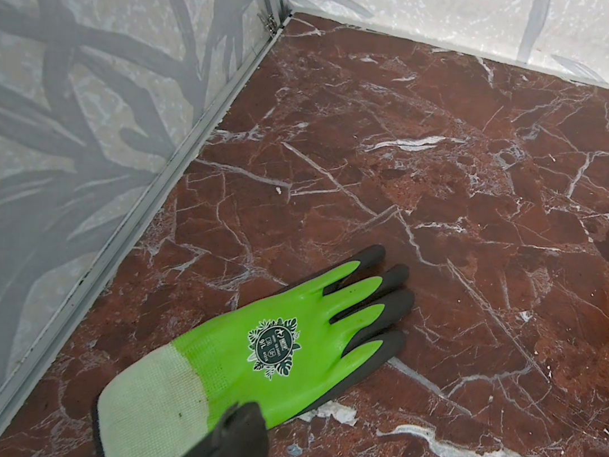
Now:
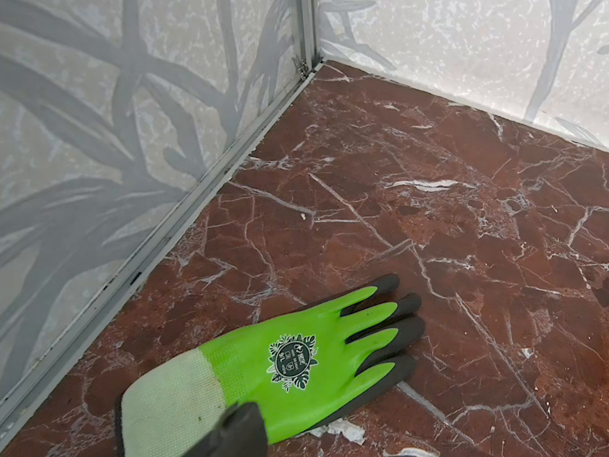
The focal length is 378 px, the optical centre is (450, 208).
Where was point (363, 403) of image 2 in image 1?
[353, 383]
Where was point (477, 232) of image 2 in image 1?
[468, 191]
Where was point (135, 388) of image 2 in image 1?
[109, 389]
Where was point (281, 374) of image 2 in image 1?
[262, 362]
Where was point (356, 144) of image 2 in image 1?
[332, 105]
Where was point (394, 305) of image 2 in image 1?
[379, 279]
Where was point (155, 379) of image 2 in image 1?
[129, 378]
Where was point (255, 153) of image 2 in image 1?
[222, 125]
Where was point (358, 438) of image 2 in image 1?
[350, 419]
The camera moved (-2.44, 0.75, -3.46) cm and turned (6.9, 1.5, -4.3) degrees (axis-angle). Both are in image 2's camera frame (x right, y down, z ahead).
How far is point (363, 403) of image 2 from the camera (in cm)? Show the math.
In image 1: (353, 383)
Lens distortion: small, but non-square pixels can throw off triangulation
Depth by eye ≈ 32.3 cm
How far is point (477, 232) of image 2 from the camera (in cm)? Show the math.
In image 1: (468, 191)
Lens distortion: small
Corrected for the turn = (468, 191) rotated by (-6.9, -1.5, 4.3) degrees = (458, 238)
Shift in x = 458 − 477 = -19 px
Pixels from centre = 458 − 450 = 8 px
Depth = (focal length × move right − pixels from centre × move ahead) / shift = (378 × (-2.44) − 8 × (-3.46)) / (-19) = (-922.32 − (-27.68)) / (-19) = -894.64 / (-19) = 47.1 cm
